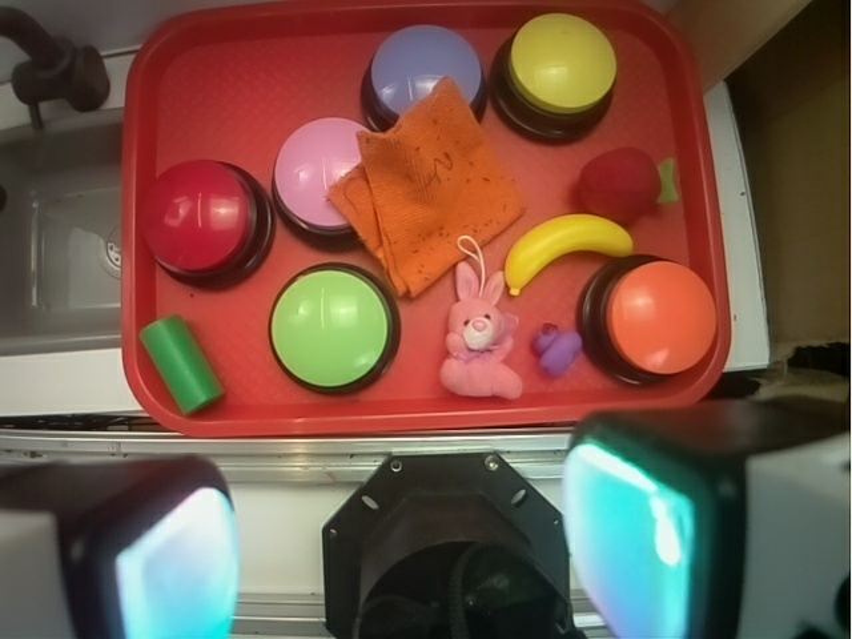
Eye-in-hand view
In standard pixel coordinates, does the green cylinder at [180, 362] have a larger x-coordinate than the red ball? Return JSON.
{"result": "no"}

If things can only be pushed rightward in the camera's view, which of the red ball or the green cylinder at [180, 362] should be pushed to widen the gap between them? Return JSON.
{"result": "the red ball"}

An arrow drawn on the photo from the yellow banana to the pink button at [320, 167] points which way horizontally, right or left? Return JSON.
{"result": "left"}

